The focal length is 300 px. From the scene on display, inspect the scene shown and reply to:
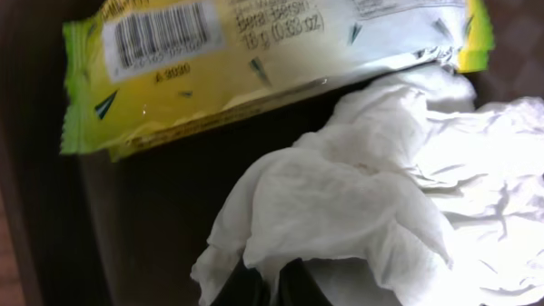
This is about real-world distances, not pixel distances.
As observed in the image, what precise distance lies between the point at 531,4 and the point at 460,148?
0.07 metres

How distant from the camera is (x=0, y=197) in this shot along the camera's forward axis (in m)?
0.10

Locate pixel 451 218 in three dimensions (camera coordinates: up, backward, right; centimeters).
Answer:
(-2.1, -9.4, 5.7)

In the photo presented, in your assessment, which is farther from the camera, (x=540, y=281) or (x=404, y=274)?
(x=540, y=281)

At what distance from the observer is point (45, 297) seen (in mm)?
88

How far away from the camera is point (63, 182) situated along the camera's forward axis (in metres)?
0.09

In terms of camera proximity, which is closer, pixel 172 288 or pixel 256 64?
pixel 256 64

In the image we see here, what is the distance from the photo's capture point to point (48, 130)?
3.63 inches

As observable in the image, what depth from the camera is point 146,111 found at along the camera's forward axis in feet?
0.25

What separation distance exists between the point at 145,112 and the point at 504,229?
11.6 centimetres

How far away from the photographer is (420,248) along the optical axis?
0.08m

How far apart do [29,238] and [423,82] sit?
0.13 meters

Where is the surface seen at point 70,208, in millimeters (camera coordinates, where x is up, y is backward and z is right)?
(-18, -95, -66)

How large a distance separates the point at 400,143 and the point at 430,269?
0.04 meters

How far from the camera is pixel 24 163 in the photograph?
0.09m

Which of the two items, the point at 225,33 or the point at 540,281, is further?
the point at 540,281

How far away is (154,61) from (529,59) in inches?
5.17

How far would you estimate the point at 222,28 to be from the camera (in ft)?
0.26

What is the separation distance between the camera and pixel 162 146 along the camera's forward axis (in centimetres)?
10.0

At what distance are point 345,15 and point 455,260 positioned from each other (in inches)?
2.94

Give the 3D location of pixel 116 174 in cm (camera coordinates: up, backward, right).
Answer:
(-0.7, -9.8, -5.2)
